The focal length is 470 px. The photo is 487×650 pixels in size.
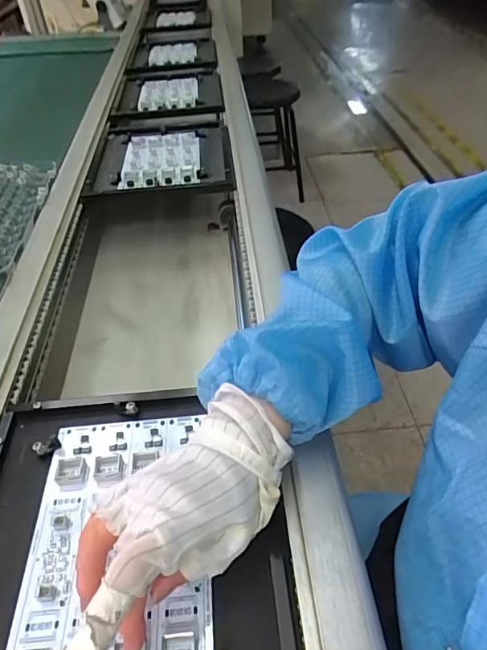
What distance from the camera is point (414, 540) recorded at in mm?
335

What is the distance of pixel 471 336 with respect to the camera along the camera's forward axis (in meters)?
0.324

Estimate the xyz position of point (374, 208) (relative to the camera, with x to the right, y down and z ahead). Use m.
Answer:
(0.727, -0.647, 2.622)

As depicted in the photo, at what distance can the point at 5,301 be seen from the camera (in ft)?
1.785

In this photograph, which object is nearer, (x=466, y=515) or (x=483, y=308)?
(x=466, y=515)

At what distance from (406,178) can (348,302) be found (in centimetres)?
239.7

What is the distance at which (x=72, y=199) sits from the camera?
72.1 centimetres

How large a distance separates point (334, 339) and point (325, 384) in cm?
4.4

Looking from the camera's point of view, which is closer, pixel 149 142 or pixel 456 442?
pixel 456 442

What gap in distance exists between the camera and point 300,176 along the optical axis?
2.322 metres

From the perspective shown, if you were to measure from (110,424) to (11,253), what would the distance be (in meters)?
0.304

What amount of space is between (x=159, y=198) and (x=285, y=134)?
6.096 ft

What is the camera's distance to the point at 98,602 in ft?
0.784

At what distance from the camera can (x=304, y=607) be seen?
30.4 centimetres

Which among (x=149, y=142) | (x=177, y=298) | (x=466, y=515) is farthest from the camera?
(x=149, y=142)

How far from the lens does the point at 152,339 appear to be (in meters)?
0.673

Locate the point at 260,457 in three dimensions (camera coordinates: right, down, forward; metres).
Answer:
(0.011, 0.086, 0.307)

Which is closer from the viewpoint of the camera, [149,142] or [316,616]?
[316,616]

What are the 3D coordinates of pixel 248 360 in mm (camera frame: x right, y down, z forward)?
(4, 25, 328)

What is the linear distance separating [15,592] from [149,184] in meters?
0.576

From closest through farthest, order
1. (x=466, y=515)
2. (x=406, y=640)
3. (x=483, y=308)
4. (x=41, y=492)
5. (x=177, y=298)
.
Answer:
(x=466, y=515)
(x=483, y=308)
(x=406, y=640)
(x=41, y=492)
(x=177, y=298)

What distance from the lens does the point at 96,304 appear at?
658mm

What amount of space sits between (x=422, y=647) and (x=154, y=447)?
0.239 metres
